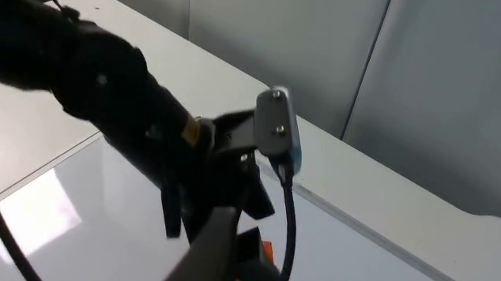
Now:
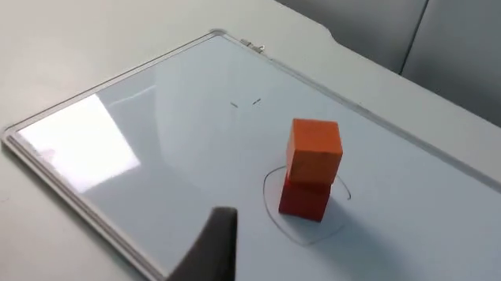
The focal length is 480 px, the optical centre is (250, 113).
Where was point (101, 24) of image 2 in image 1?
[24, 99]
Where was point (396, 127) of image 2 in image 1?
[339, 207]
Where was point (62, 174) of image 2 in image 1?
out of view
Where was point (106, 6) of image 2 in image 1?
hidden
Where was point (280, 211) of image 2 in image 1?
out of view
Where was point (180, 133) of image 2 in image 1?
[109, 237]
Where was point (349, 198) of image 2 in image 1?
out of view
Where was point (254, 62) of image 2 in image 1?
hidden
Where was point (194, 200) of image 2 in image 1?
out of view
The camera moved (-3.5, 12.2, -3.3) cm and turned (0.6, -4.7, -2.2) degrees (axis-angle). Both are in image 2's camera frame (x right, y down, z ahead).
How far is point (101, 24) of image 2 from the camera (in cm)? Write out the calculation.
Match in image 1: (24, 99)
Lens distortion: small
With the camera's turn undone = (24, 99) rotated by (-0.6, 4.7, 2.2) degrees = (71, 97)
Shift in y = 97 - 24 = 73 px
Pixels from centre = 97 - 113 = -16 px
Depth = (focal length * move down - pixels from centre * move ahead) / shift = (480 * 12.2 - (-16) * (-3.3)) / 73 = (5856 - 52.8) / 73 = 5803.2 / 73 = 79.5 cm
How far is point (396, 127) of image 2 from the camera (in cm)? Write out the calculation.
Match in image 1: (339, 207)
Lens distortion: small
With the camera's turn undone = (339, 207) rotated by (-0.6, 4.7, 2.2) degrees = (377, 218)
Shift in y = 218 - 127 = 91 px
Pixels from centre = 218 - 113 = 105 px
Depth = (focal length * move down - pixels from centre * move ahead) / shift = (480 * 12.2 - 105 * (-3.3)) / 91 = (5856 - (-346.5)) / 91 = 6202.5 / 91 = 68.2 cm
